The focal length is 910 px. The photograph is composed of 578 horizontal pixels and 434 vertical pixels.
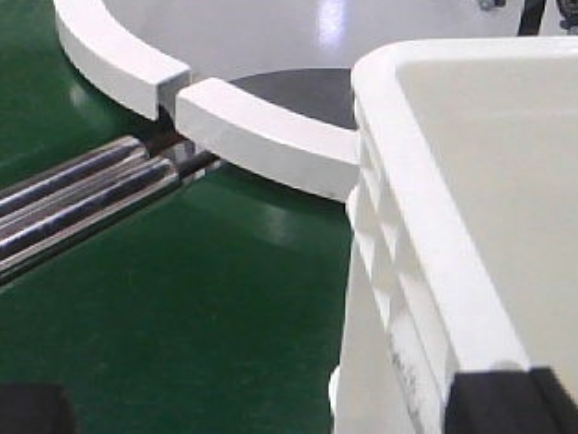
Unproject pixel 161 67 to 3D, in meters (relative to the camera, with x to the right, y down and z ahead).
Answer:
(-0.094, -0.110, 0.669)

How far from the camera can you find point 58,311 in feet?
1.70

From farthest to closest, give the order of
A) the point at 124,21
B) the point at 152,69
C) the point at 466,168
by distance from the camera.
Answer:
the point at 124,21, the point at 152,69, the point at 466,168

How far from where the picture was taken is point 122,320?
1.681 feet

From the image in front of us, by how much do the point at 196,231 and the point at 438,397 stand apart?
1.306 ft

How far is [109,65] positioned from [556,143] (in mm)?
447

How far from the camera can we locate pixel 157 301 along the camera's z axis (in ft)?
1.73

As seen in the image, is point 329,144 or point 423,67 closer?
point 423,67

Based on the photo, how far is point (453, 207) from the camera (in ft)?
0.73

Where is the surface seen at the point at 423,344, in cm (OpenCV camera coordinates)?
(3.0, 2.8, 20.4)

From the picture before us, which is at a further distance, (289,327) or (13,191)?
(13,191)

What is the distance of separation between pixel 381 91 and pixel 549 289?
123 millimetres

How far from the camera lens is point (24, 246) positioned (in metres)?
0.56

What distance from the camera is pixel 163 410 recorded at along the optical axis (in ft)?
1.51

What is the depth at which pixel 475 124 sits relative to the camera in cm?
29.6

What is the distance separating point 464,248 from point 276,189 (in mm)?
415

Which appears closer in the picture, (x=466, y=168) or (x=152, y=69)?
(x=466, y=168)

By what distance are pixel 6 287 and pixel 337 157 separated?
0.714ft

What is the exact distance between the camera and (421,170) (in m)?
0.23

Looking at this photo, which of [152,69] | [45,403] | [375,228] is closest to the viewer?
[45,403]

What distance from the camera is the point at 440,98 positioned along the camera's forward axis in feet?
0.95

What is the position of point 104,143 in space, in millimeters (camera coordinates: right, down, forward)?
(-135, -54, 661)

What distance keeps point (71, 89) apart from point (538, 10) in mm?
548
